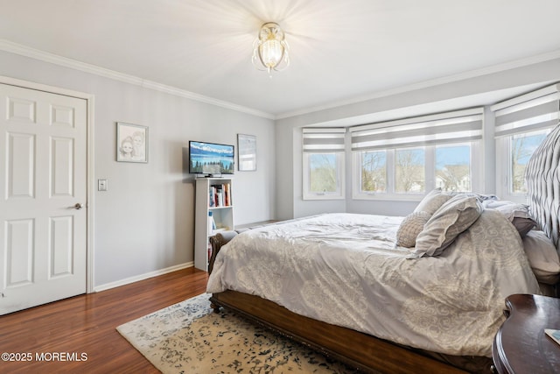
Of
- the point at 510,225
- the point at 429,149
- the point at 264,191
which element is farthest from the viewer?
the point at 264,191

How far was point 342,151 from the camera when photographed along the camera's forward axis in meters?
4.64

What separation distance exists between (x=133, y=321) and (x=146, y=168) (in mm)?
1787

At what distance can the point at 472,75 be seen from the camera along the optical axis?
2.96 m

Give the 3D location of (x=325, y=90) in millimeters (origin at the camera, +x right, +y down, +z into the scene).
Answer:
(633, -1327, 3594)

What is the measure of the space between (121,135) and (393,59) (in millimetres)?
3131

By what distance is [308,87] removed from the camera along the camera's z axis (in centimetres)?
346

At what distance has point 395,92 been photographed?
3.52m

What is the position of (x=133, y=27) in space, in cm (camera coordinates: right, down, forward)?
(-119, -129, 211)

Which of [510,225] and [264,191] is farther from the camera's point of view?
[264,191]

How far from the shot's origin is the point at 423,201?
86.0 inches

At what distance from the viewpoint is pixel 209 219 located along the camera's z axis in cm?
351

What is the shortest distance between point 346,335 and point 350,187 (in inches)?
130

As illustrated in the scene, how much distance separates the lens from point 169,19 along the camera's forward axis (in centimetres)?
201

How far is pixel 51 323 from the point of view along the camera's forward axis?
2217 mm

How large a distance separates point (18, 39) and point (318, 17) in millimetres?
2624

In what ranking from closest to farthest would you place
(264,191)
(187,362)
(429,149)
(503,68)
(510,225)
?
(510,225) < (187,362) < (503,68) < (429,149) < (264,191)

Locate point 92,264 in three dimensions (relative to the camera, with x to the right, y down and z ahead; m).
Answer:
(-2.04, 0.85, 2.83)

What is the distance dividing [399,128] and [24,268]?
4909 millimetres

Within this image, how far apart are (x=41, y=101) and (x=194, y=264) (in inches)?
99.9

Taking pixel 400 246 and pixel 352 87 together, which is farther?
pixel 352 87

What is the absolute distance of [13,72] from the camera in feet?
7.90
